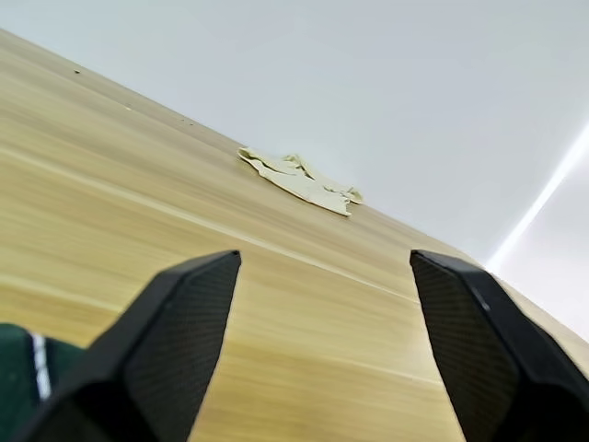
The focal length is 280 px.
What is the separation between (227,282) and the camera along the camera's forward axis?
0.089 metres

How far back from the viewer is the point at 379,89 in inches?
22.07

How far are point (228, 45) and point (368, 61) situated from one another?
260 millimetres

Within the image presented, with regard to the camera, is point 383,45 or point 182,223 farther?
point 383,45

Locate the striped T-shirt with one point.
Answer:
(24, 386)

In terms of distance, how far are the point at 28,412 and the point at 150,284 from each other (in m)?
0.076

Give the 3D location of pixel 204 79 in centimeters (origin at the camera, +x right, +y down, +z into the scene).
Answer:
(-16.5, -28.6, 51.2)

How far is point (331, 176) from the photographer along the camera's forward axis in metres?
0.628

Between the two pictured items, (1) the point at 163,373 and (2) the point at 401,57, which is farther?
(2) the point at 401,57

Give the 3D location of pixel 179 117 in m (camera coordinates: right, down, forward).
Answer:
(-0.220, -0.226, 0.534)

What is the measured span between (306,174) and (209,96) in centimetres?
23.7

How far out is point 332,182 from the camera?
24.53 inches

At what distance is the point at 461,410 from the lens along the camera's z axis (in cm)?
6.8

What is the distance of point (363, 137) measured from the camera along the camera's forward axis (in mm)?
599

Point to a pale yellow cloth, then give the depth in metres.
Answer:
[300,180], 0.554 metres

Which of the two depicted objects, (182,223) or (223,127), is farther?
(223,127)

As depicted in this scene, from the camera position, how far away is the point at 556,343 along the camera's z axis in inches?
2.17

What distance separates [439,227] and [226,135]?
22.51 inches

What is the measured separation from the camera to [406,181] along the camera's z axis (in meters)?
0.661
